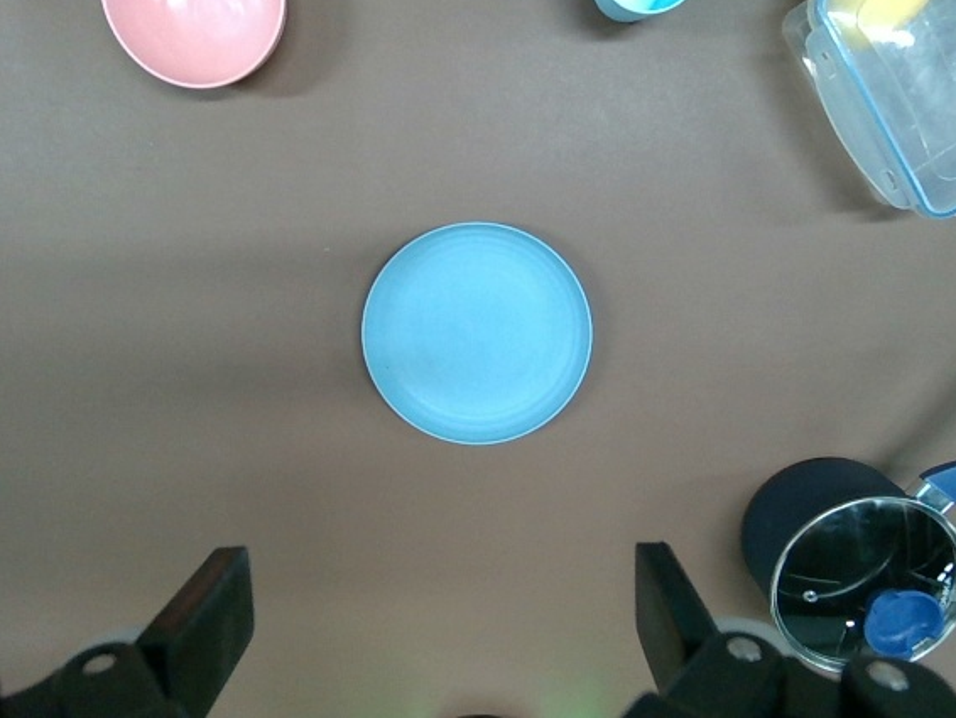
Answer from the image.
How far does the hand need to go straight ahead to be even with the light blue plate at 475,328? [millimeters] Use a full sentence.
Measured along the approach axis, the fingertips are short of the light blue plate at 475,328 by 424 millimeters.
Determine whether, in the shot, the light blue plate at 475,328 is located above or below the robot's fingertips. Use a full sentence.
The light blue plate at 475,328 appears above the robot's fingertips in the shot.
